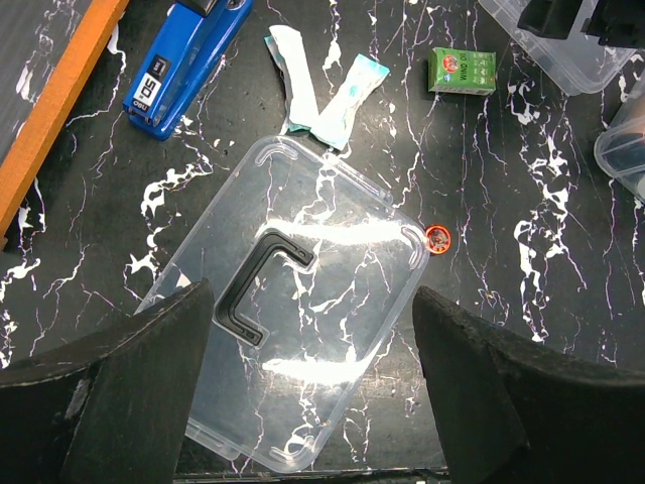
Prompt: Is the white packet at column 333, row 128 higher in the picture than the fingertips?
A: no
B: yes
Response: B

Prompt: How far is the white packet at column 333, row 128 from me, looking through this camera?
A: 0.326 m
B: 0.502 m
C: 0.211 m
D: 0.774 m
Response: A

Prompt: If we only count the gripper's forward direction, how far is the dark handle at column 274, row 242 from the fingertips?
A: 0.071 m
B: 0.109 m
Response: B

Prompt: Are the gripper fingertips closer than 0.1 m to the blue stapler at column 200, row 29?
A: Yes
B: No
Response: B

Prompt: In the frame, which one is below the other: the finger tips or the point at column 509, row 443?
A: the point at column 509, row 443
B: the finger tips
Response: A

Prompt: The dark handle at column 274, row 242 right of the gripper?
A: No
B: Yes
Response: A

